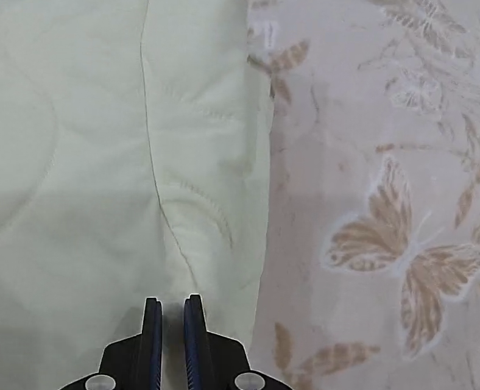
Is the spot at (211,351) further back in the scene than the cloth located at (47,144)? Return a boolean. false
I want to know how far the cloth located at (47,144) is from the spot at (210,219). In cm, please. 7.6cm
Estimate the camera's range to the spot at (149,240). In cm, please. 13.2cm
